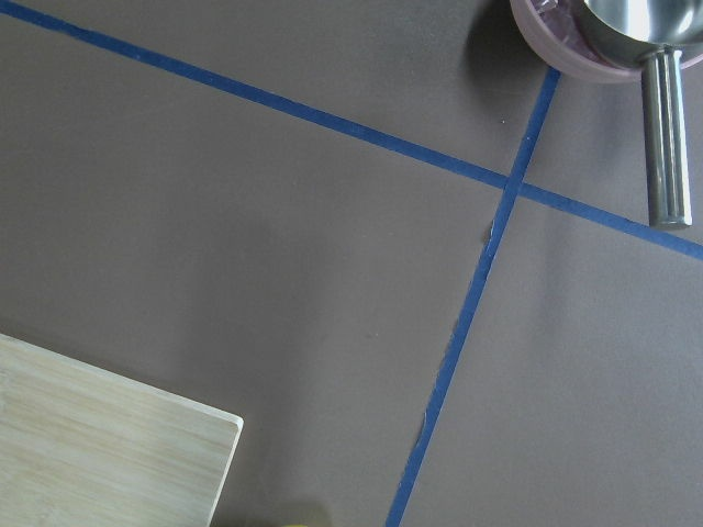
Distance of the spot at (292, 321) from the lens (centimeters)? 37.2 cm
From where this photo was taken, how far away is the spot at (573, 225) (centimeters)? 37.3 cm
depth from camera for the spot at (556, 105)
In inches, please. 14.7 in
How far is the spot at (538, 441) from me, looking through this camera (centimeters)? 37.3 cm
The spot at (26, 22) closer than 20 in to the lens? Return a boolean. true
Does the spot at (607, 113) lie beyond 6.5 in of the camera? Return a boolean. true
